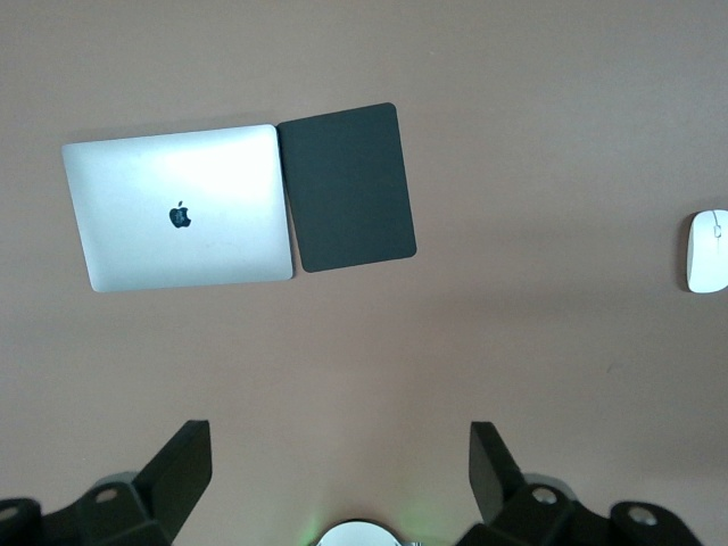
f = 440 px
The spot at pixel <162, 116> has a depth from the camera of 23.4 inches.
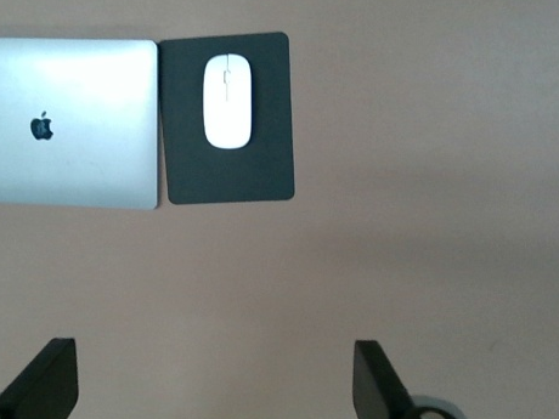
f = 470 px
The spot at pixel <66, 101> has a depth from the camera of 22.3 inches.
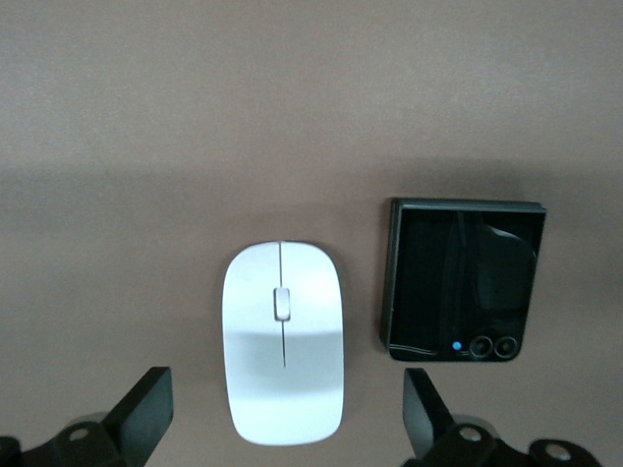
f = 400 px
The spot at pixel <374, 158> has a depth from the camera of 7.5 inches.
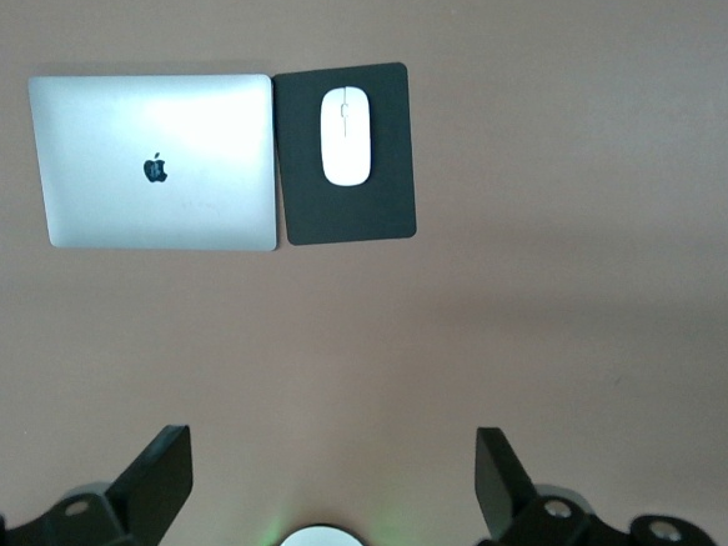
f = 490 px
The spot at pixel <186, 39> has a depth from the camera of 22.4 inches.
